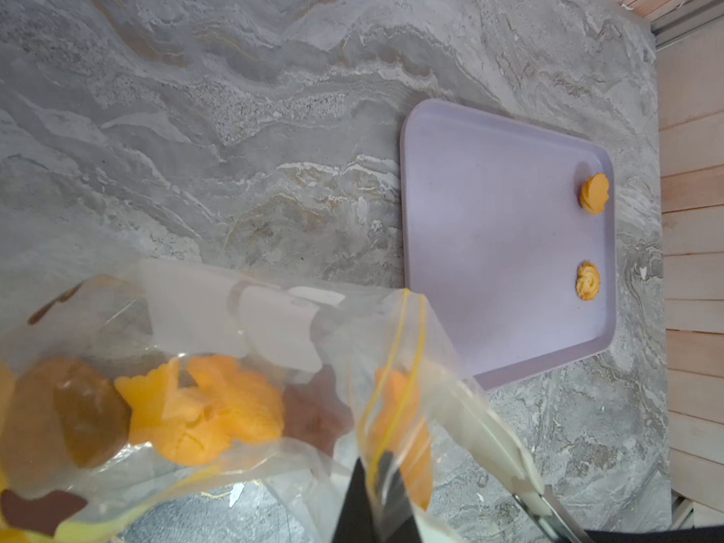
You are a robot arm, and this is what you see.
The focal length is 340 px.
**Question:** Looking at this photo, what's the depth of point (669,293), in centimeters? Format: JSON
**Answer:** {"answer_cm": 53.8}

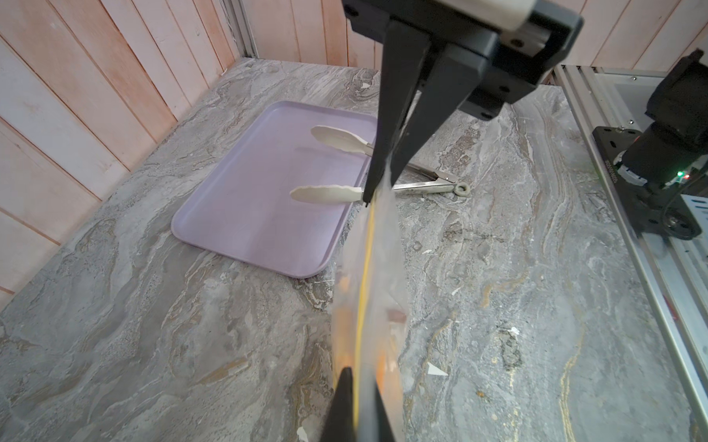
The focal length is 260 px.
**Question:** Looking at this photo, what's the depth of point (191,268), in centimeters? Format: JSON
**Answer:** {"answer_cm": 32.0}

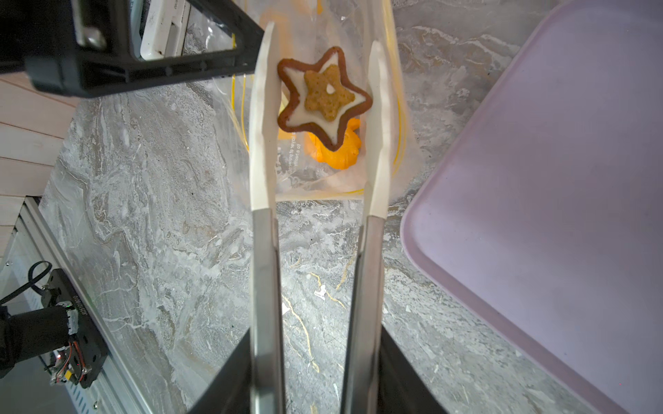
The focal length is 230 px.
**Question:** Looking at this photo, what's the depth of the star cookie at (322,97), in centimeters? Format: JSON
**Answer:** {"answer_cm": 11.2}

